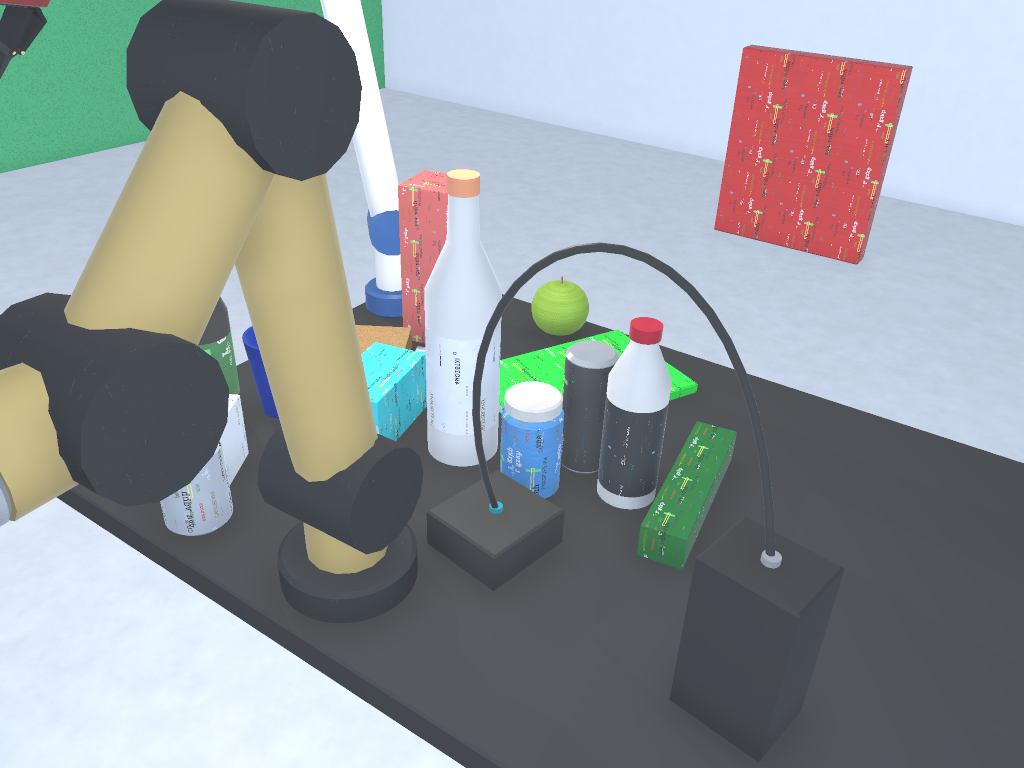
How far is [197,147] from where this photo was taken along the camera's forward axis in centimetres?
46.3

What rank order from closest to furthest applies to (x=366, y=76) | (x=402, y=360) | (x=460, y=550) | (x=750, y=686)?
(x=750, y=686) → (x=460, y=550) → (x=402, y=360) → (x=366, y=76)

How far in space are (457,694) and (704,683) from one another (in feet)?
0.61

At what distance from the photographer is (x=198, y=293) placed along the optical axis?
46.8 cm

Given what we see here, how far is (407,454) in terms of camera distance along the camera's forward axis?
0.69m

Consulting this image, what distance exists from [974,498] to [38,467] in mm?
851

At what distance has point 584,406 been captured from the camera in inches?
33.64

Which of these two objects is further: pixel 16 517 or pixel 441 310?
pixel 441 310

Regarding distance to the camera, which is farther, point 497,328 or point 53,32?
point 53,32

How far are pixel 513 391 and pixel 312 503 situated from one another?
0.24m

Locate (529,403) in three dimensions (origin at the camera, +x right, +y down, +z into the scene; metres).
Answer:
(0.016, 0.018, 0.810)

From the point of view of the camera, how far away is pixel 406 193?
1.04m

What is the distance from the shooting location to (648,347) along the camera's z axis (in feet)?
2.55

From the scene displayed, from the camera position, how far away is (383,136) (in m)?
1.08

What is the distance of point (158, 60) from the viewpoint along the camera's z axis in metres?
0.48

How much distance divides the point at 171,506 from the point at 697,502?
18.98 inches

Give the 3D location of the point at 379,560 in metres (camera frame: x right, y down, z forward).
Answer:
(-0.112, 0.150, 0.729)
